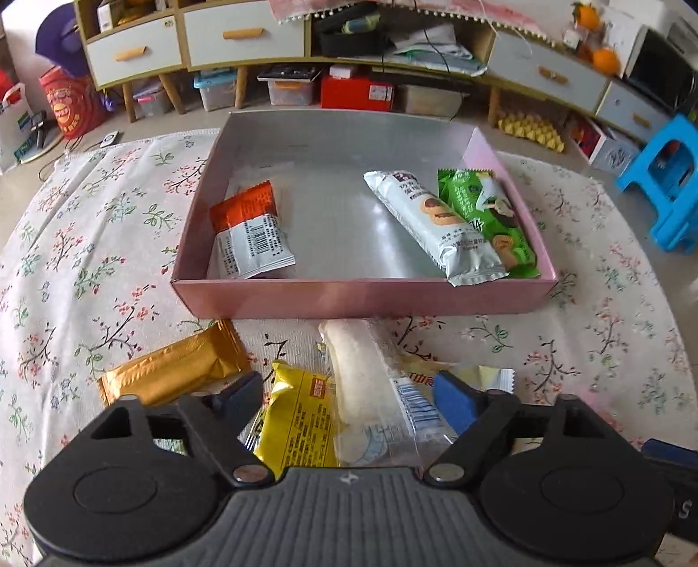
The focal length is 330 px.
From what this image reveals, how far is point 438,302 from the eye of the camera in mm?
196

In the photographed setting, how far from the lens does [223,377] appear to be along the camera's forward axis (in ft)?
0.564

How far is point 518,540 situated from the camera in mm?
37

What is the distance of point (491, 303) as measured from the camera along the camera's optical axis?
202 mm

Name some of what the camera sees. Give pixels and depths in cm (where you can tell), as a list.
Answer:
- clear-wrapped white roll (369, 389)
- pink box (363, 299): 18.7 cm

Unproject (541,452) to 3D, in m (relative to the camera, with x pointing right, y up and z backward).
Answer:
(0.044, -0.038, -0.060)

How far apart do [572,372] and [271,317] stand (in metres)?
0.212

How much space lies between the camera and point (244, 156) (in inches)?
10.98

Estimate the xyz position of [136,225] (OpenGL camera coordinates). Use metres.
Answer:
(-0.176, 0.050, -0.234)

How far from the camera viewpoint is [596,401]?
0.181m

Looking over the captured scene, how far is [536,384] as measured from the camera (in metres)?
0.188

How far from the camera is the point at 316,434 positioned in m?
0.133

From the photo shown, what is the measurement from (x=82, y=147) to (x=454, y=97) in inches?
49.79

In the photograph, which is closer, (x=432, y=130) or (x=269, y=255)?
(x=269, y=255)

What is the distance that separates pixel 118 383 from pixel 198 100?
42.88 inches

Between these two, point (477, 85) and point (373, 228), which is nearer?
point (373, 228)

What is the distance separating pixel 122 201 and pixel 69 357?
0.493 ft

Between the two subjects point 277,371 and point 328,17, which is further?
point 328,17
